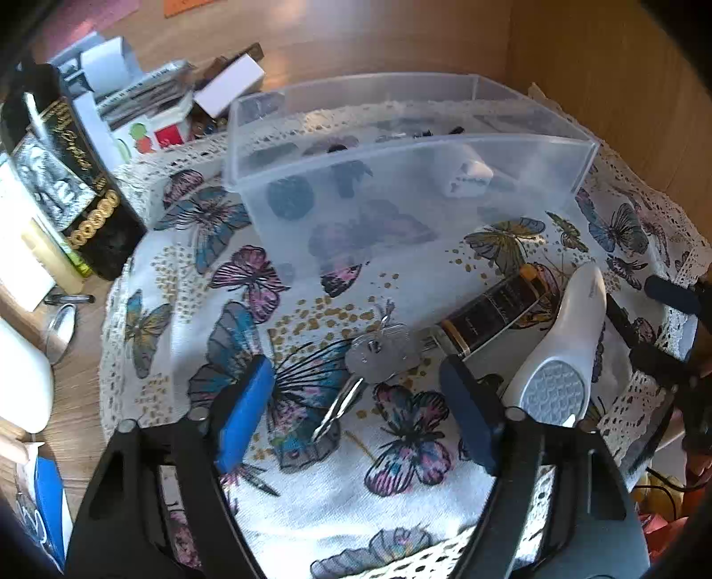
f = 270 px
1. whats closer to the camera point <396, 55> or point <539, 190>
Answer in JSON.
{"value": "point <539, 190>"}
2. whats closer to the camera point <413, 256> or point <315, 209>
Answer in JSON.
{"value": "point <315, 209>"}
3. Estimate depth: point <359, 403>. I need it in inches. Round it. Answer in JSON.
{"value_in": 4}
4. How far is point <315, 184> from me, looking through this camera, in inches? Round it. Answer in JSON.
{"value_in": 4}
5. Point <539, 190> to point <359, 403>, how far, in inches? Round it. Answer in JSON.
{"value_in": 7}
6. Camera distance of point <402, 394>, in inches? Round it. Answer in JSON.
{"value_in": 5}
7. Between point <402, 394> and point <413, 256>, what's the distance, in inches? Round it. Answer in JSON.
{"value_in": 3}
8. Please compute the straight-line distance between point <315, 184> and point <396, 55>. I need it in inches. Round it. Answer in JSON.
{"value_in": 14}
